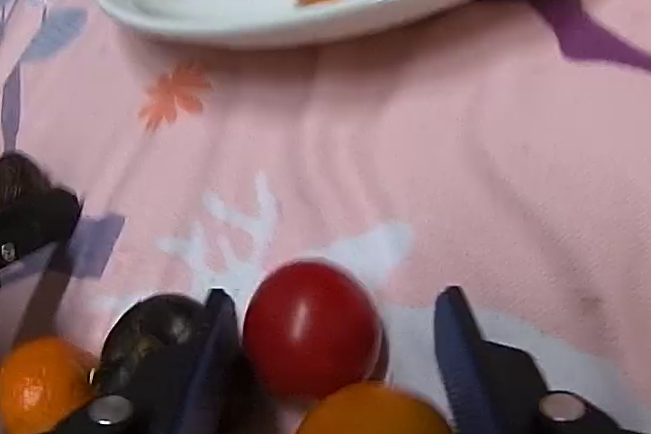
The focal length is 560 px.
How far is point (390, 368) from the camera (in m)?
0.123
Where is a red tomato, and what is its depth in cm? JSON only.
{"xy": [311, 329], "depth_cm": 11.0}
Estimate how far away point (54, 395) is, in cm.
11.8
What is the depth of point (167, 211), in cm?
17.2
